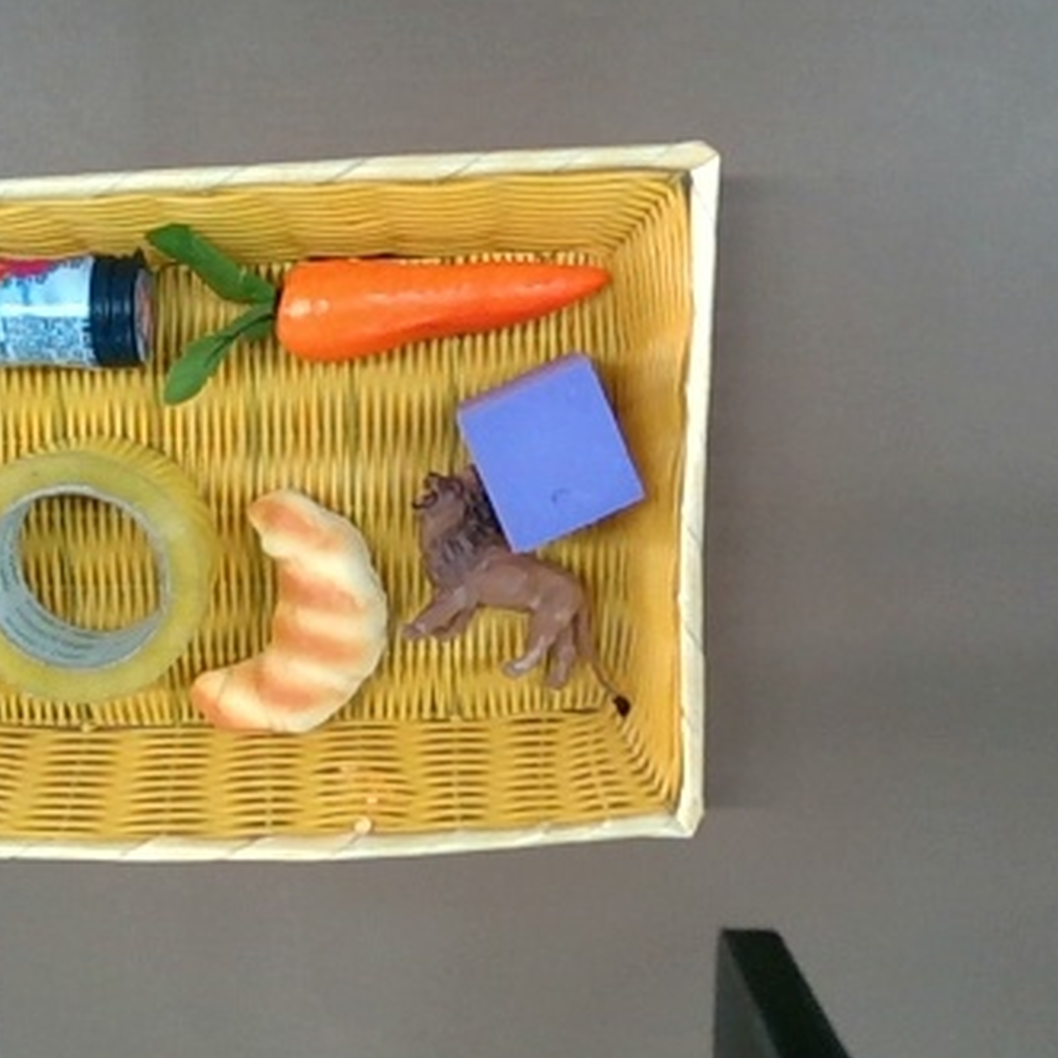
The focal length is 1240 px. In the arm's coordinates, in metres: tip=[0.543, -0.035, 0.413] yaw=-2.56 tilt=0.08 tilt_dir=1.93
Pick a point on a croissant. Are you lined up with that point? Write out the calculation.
Croissant: pixel (327, 637)
Where the gripper would land: (427, 468)
Offset right in the image ≈ -0.045 m
Offset up in the image ≈ -0.070 m
Image right, in the arm's axes = (cos(yaw), sin(yaw)) = (cos(-2.56), sin(-2.56)) = (-0.836, -0.549)
Image up, in the arm's axes = (-sin(yaw), cos(yaw)) = (0.549, -0.836)
Move = offset right × image right + offset up × image up = -0.045 × (-0.836, -0.549) + (-0.070) × (0.549, -0.836) = (-0.001, 0.083) m
New position = tip + move = (0.543, -0.035) + (-0.001, 0.083) = (0.542, 0.048) m
Distance to move = √((-0.001)² + 0.083²) = 0.083 m
Lined up (within 0.02 m)? 0.083 ≥ 0.02, so no
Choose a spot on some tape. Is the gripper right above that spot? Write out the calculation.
Tape: pixel (59, 660)
Where the gripper would land: (427, 468)
Offset right in the image ≈ -0.163 m
Offset up in the image ≈ -0.077 m
Image right, in the arm's axes = (cos(yaw), sin(yaw)) = (cos(-2.56), sin(-2.56)) = (-0.836, -0.549)
Image up, in the arm's axes = (-sin(yaw), cos(yaw)) = (0.549, -0.836)
Move = offset right × image right + offset up × image up = -0.163 × (-0.836, -0.549) + (-0.077) × (0.549, -0.836) = (0.094, 0.154) m
New position = tip + move = (0.543, -0.035) + (0.094, 0.154) = (0.637, 0.119) m
Distance to move = √(0.094² + 0.154²) = 0.180 m
Lined up (within 0.02 m)? 0.180 ≥ 0.02, so no
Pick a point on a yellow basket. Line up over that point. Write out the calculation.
Yellow basket: pixel (455, 755)
Where the gripper would land: (427, 468)
Offset right in the image ≈ 0.011 m
Offset up in the image ≈ -0.133 m
Image right, in the arm's axes = (cos(yaw), sin(yaw)) = (cos(-2.56), sin(-2.56)) = (-0.836, -0.549)
Image up, in the arm's axes = (-sin(yaw), cos(yaw)) = (0.549, -0.836)
Move = offset right × image right + offset up × image up = 0.011 × (-0.836, -0.549) + (-0.133) × (0.549, -0.836) = (-0.082, 0.105) m
New position = tip + move = (0.543, -0.035) + (-0.082, 0.105) = (0.461, 0.070) m
Distance to move = √((-0.082)² + 0.105²) = 0.133 m
Already lined up (within 0.02 m)? 0.133 ≥ 0.02, so no
